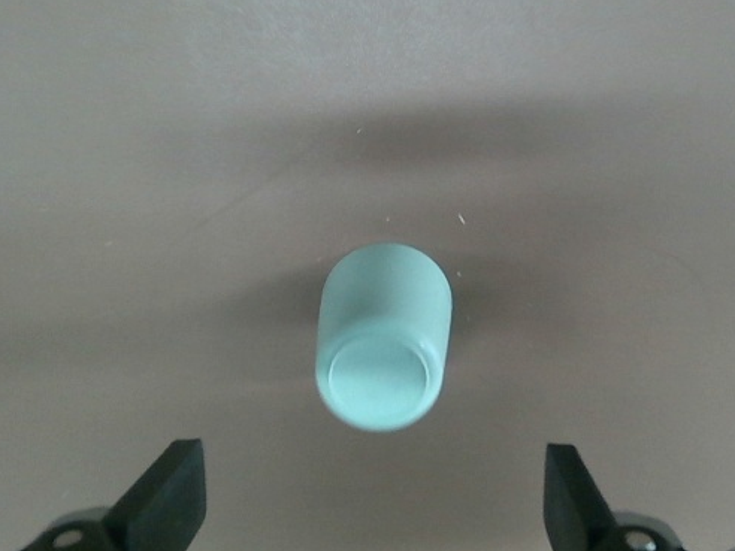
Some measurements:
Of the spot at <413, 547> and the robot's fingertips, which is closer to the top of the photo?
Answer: the robot's fingertips
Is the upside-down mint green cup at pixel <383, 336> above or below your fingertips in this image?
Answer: above
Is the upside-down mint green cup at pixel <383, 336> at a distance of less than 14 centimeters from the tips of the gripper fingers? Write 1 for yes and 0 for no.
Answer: 1
